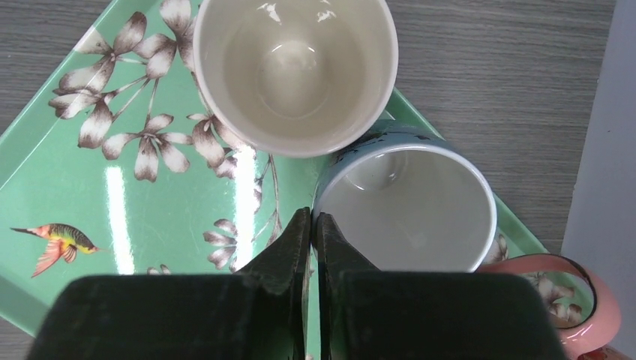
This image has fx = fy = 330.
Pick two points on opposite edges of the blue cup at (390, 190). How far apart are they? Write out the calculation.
True span ~ 7.9 cm
Edge pixels: (338, 155), (486, 254)
Span in pixels = sqrt((486 - 338)**2 + (254 - 155)**2) = 178 px
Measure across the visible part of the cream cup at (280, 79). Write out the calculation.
True span ~ 7.9 cm
Edge pixels: (197, 79), (395, 79)
Span in pixels = 395 - 197 = 198 px
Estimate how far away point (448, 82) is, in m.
0.243
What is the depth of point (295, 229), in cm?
11.4
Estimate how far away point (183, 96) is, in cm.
22.4
